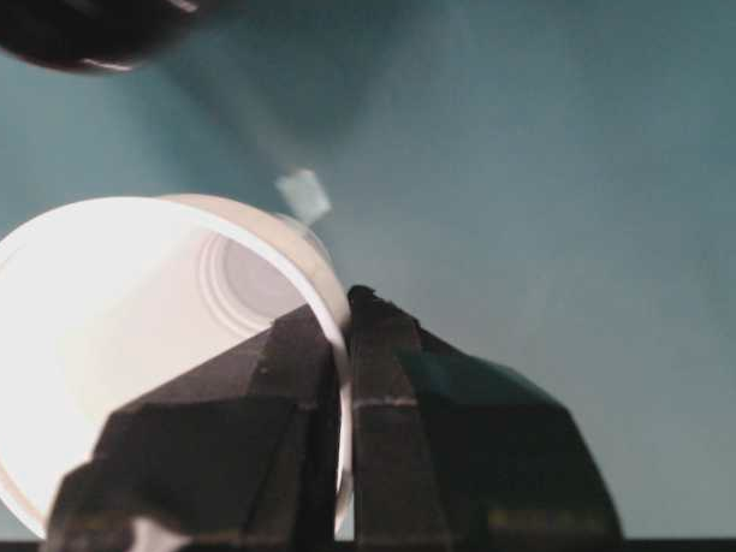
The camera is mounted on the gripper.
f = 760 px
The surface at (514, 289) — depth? The surface at (514, 289) sits about 258 millimetres away.
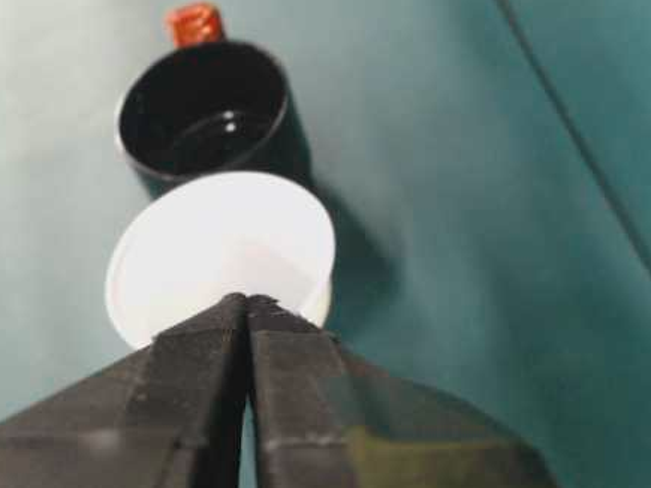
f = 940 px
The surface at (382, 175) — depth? The surface at (382, 175) sits about 415 millimetres away.
